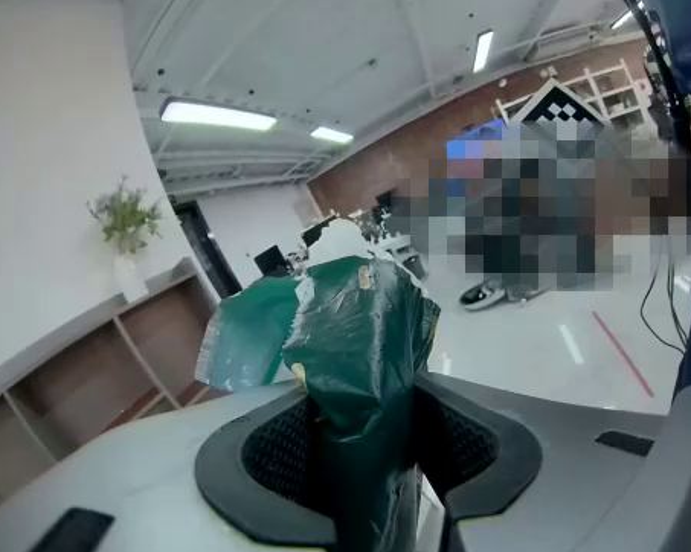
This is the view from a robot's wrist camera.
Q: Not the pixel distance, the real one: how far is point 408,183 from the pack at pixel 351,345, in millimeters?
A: 5157 millimeters.
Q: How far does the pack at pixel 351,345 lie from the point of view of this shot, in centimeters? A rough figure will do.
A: 9 centimeters.
